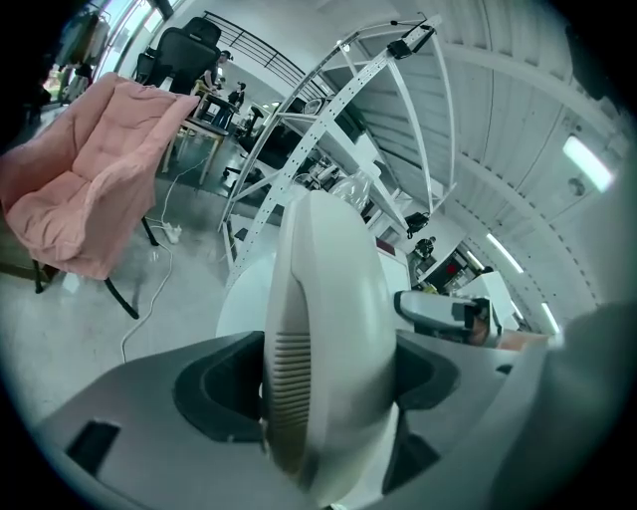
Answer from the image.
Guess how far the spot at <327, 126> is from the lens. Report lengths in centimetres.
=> It's 47.5 cm away.
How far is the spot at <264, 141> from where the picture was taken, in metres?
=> It's about 0.840 m away.
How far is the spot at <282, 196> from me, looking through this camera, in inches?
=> Approximately 24.8 in.
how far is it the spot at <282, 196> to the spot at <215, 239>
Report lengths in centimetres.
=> About 82.5 cm.
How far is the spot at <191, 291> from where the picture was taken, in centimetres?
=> 68.3 cm.
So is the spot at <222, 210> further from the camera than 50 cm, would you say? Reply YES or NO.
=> YES.
